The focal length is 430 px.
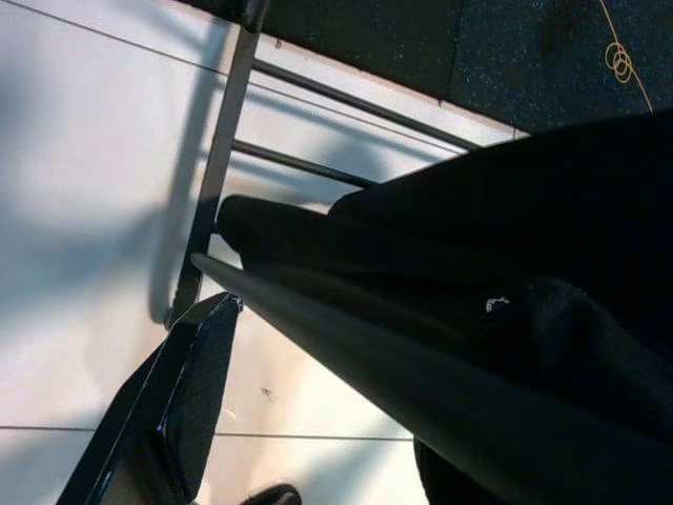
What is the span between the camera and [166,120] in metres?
0.620

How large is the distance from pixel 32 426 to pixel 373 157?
635 millimetres

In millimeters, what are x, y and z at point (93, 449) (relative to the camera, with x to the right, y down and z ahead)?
(-38, 31, 66)

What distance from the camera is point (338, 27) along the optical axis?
718mm

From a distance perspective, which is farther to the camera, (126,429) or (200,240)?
(200,240)

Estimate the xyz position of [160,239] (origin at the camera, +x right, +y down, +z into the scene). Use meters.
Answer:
(-0.261, -0.016, 0.623)

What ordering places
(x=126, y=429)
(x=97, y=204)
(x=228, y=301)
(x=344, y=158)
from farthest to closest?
(x=344, y=158)
(x=97, y=204)
(x=228, y=301)
(x=126, y=429)

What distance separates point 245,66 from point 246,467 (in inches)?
23.86

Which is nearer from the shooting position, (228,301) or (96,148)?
(228,301)

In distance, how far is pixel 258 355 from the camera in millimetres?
658

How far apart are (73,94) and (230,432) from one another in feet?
1.744

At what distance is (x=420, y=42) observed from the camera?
0.790 m

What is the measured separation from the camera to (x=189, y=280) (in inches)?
24.18

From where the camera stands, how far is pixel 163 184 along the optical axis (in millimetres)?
618

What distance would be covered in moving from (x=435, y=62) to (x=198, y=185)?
0.493 metres

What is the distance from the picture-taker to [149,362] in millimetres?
81

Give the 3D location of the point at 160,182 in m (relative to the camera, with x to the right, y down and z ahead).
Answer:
(-0.257, -0.097, 0.614)

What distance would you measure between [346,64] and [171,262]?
1.424ft

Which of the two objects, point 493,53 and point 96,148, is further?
point 493,53

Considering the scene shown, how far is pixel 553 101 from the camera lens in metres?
0.942

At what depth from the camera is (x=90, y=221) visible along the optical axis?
0.591 meters

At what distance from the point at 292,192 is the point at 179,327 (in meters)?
0.620

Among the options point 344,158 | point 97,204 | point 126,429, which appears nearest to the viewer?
point 126,429
